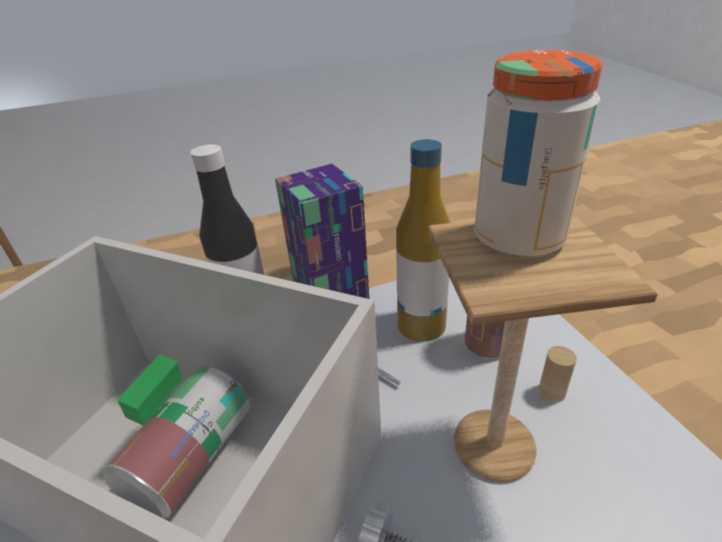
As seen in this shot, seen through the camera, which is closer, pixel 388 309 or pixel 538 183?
pixel 538 183

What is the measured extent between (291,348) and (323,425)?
0.399 ft

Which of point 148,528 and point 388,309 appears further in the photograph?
point 388,309

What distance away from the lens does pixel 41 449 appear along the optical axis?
0.445 m

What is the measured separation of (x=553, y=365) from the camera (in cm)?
45.0

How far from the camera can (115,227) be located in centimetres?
215.0

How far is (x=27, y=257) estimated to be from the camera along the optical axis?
1.973 meters

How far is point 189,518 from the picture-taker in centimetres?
39.7

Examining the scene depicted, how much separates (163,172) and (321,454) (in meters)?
2.654

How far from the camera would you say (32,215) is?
2.297m

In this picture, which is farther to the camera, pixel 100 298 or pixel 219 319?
pixel 100 298

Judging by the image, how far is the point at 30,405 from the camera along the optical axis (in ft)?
1.397

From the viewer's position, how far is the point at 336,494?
1.187 ft

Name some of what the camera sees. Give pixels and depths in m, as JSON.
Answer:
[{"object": "block", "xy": [151, 389], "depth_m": 0.401}, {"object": "can", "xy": [178, 442], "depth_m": 0.389}, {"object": "bottle", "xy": [420, 251], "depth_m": 0.483}, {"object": "box", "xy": [325, 229], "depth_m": 0.480}]

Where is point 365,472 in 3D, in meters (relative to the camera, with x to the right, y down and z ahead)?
(0.005, 0.184, 0.425)

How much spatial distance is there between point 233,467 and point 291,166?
2321 mm

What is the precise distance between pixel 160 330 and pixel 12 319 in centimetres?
13.2

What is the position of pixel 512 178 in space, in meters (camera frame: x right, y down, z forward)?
(0.090, -0.055, 0.278)
